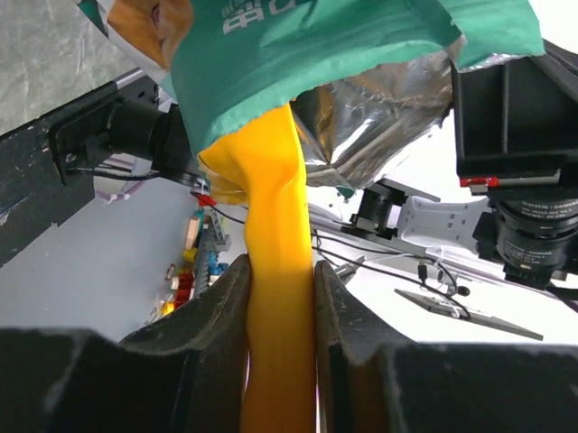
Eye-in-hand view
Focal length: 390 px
Which one is less deep in the scene, the spot at (364, 291) or the spot at (530, 75)?
The spot at (530, 75)
how much further back is the spot at (21, 301) compared to the spot at (417, 127)
~205 millimeters
How far from the camera would you say the spot at (251, 87) is?
~137 millimeters
Tell which is farther away: the spot at (394, 115) or the spot at (4, 315).
The spot at (4, 315)
If you measured straight from the spot at (21, 301) to the spot at (364, 291) with a ruler, what would you get?
~781 millimeters
